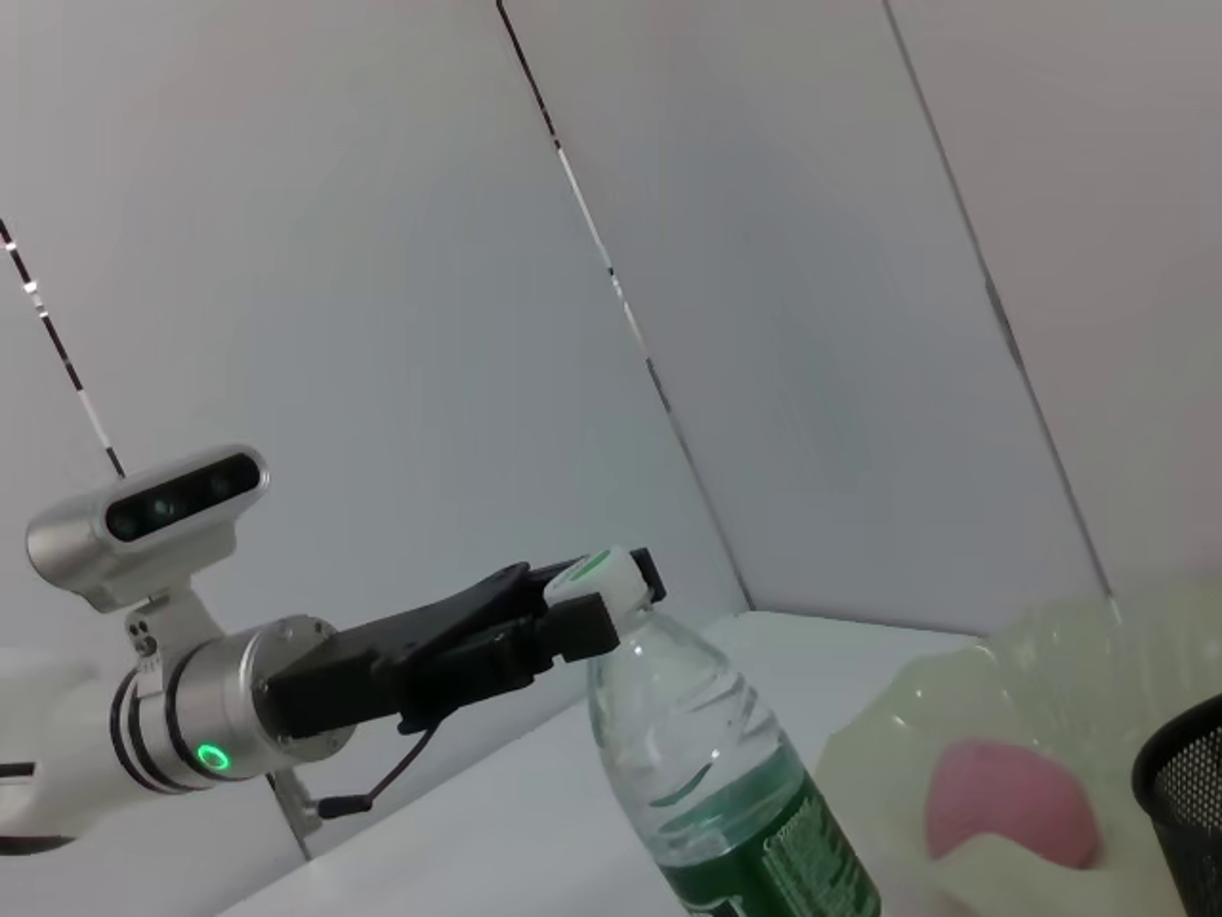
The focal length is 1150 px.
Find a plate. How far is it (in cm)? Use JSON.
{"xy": [1096, 679], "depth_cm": 55.4}
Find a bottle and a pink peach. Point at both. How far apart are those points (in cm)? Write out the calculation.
Bottle: at (726, 791), depth ≈ 36.6 cm
Pink peach: at (1012, 805), depth ≈ 45.4 cm
Offset in the image plane ≈ 12.3 cm
Depth offset = 45.4 - 36.6 = 8.8 cm
Straight-line distance = sqrt(offset in the image plane^2 + depth offset^2) = sqrt(12.3^2 + 8.8^2) = 15.1 cm
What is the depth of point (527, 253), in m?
0.923
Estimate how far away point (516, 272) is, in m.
0.920
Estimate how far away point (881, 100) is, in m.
0.608
